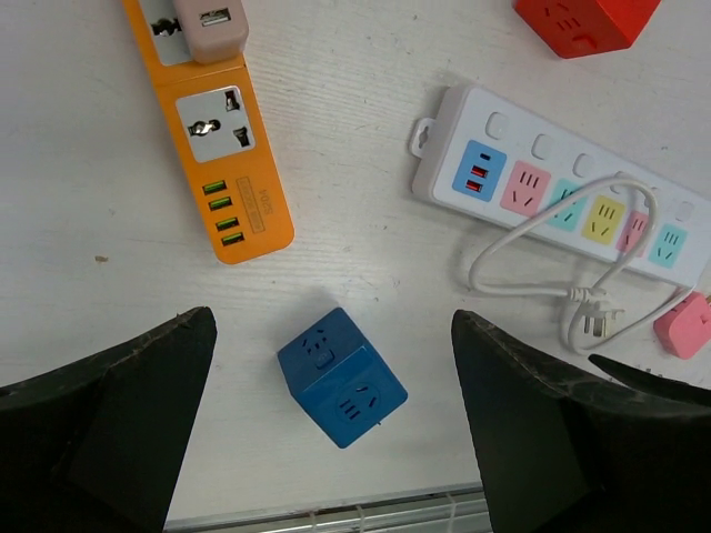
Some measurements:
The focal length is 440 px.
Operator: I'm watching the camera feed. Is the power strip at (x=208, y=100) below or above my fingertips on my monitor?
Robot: The power strip at (x=208, y=100) appears above the fingertips in the photo.
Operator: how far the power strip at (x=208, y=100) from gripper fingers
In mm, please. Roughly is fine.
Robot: The power strip at (x=208, y=100) sits 149 millimetres from the gripper's fingertips.
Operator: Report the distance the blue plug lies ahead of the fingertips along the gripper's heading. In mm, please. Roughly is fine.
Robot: In the pointing direction, the distance still to close between the jaws and the blue plug is 38 millimetres.
